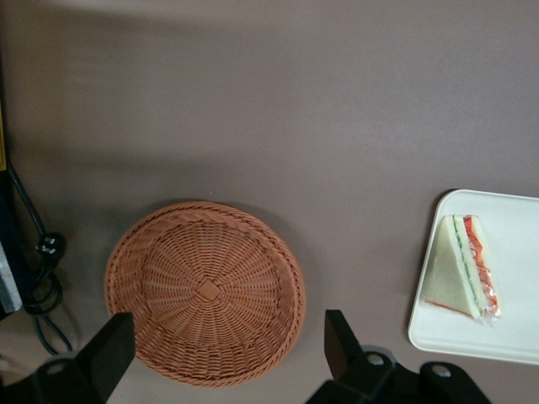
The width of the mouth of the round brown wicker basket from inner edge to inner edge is 27.3 cm.
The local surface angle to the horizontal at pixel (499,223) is 1 degree.
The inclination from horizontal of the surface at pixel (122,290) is 59 degrees.
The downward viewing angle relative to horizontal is 78 degrees.
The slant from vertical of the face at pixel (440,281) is 5 degrees.
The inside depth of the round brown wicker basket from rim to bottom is 4.4 cm.
